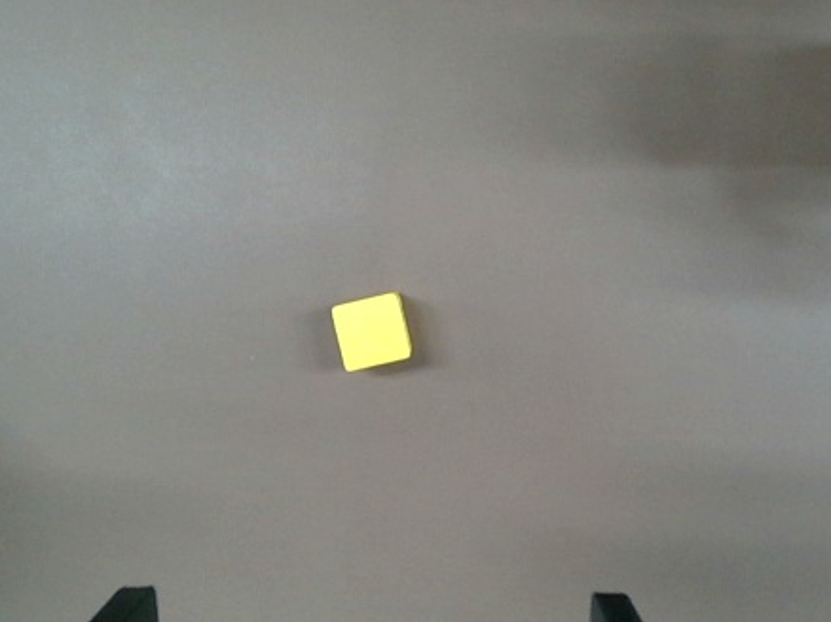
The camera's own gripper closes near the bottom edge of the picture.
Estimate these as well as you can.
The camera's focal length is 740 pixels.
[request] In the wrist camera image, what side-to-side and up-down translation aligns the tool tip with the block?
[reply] left: 2.9cm and up: 2.4cm
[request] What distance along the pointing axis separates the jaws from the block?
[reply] 38.1cm
